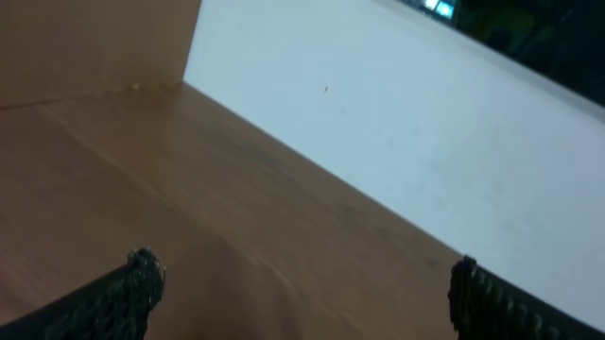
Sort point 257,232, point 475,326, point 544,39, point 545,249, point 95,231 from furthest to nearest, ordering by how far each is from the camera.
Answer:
point 545,249 > point 544,39 > point 257,232 > point 95,231 > point 475,326

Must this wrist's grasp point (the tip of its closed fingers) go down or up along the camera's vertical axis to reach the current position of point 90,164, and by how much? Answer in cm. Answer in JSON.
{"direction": "up", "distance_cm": 4.2}

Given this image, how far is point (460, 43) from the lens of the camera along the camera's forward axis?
1.845ft

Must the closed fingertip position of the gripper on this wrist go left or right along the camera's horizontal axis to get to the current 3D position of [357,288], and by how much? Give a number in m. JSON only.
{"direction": "right", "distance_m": 0.084}

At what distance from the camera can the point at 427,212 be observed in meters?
0.69

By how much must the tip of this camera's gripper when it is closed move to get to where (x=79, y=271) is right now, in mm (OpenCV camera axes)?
(-242, 76, 233)

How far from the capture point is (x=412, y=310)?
1.610 feet

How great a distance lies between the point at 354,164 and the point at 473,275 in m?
0.63

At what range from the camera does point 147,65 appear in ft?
2.18

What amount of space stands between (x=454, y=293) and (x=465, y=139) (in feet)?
1.95

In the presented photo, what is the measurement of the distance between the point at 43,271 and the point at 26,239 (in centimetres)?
4.8

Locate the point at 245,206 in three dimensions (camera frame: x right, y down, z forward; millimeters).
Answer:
(-101, 61, 521)

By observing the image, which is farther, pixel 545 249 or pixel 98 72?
pixel 545 249

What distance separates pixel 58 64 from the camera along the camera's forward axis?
50.7 centimetres

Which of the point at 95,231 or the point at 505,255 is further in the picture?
the point at 505,255

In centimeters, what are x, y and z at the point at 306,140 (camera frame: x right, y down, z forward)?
(0.4, -7.1, 73.3)

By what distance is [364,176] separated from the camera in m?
0.71

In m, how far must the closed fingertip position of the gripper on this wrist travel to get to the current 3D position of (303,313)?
0.35

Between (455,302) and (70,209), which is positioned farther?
(70,209)

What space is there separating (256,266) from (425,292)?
311 millimetres

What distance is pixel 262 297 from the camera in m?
0.40

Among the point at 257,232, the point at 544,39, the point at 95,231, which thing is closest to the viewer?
the point at 95,231

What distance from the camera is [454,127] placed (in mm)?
612

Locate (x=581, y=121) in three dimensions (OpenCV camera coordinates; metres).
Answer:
(0.489, -0.086, 0.537)

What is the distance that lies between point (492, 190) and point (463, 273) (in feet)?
2.08

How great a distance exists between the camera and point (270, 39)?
67.7 cm

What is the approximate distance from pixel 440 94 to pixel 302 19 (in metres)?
0.32
